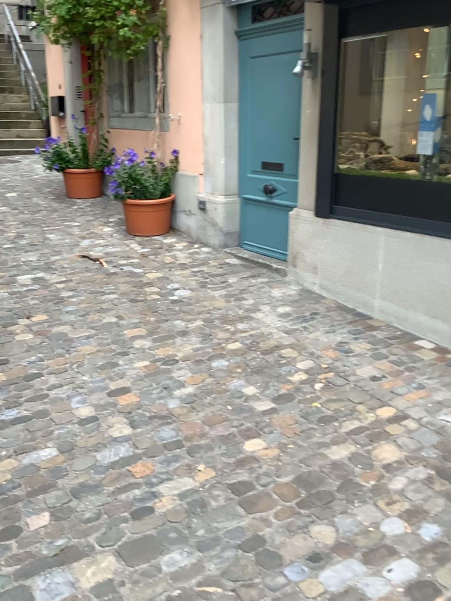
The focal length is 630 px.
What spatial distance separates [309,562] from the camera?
208 cm

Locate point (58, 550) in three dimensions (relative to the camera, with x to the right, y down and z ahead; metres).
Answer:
(-0.56, 0.84, 2.11)

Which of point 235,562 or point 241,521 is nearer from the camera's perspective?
point 235,562

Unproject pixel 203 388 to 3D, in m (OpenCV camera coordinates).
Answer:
(-0.11, 0.44, 3.18)

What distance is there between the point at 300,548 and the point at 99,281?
2.96 metres

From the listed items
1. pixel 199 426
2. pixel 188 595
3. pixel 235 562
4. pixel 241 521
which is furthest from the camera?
pixel 199 426

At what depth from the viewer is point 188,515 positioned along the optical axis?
2.29 meters

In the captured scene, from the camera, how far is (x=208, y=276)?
489cm

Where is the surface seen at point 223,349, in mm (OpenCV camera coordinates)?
(-11, 283, 3599)

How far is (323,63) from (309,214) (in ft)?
3.36

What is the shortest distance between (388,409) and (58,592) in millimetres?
1711

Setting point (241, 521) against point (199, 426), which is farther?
point (199, 426)

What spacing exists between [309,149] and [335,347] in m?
1.56

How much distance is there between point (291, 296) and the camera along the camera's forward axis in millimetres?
4451

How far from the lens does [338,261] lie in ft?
14.3

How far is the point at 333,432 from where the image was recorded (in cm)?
281

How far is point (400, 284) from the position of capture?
12.8 ft

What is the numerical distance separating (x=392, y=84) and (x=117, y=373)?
8.81 ft

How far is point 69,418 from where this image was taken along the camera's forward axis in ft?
9.50

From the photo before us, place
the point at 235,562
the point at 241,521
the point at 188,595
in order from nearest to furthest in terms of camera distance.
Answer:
the point at 188,595 → the point at 235,562 → the point at 241,521

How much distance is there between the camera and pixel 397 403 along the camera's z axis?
3.05 metres

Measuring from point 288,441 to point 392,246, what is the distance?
1.70 m

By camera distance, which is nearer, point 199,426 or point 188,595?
point 188,595
